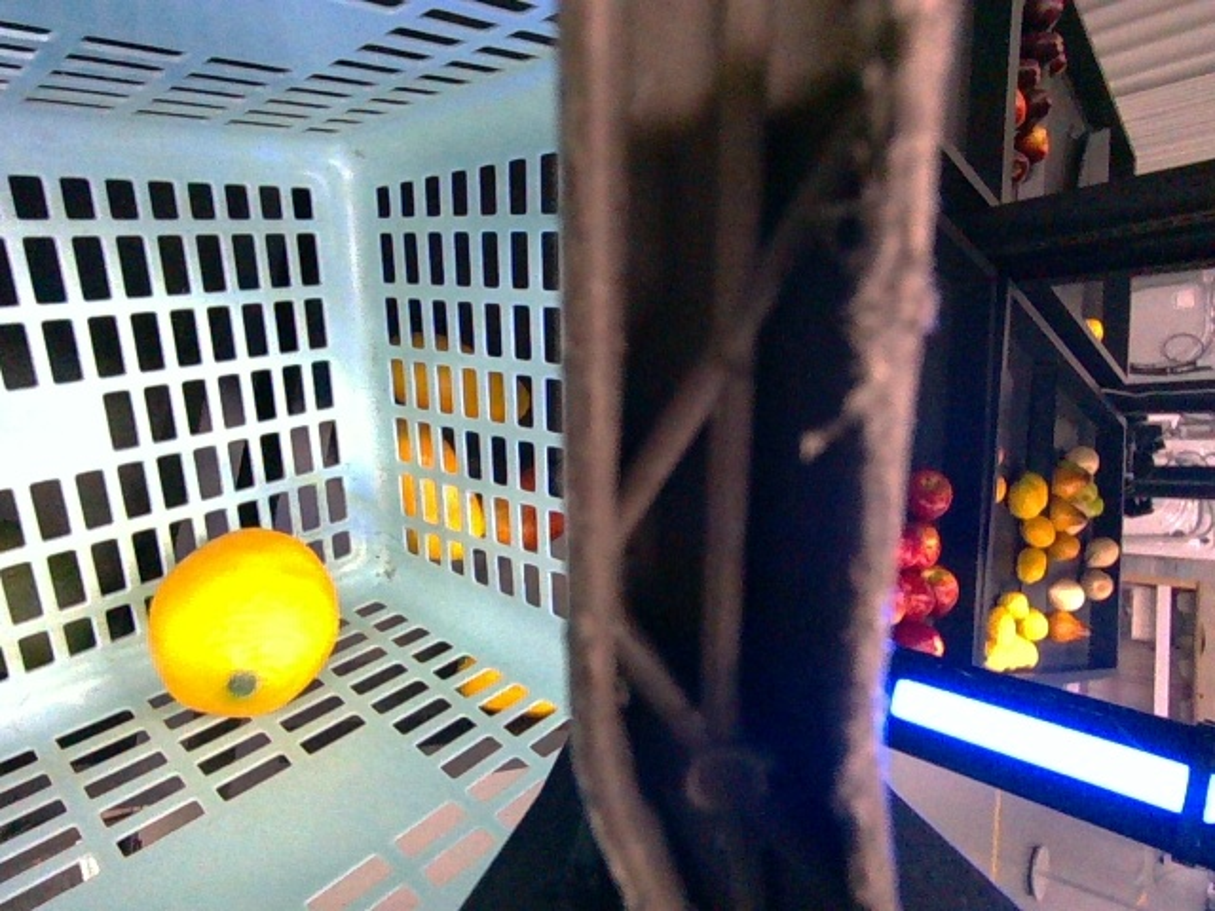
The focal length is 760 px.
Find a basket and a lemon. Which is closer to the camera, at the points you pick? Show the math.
Basket: pixel (230, 285), depth ≈ 29.1 cm
Lemon: pixel (243, 619), depth ≈ 26.3 cm
Compare the depths: 26.3 < 29.1
Closer to the camera: lemon
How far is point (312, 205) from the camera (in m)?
0.311
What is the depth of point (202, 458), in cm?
29.7
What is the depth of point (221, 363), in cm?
29.6
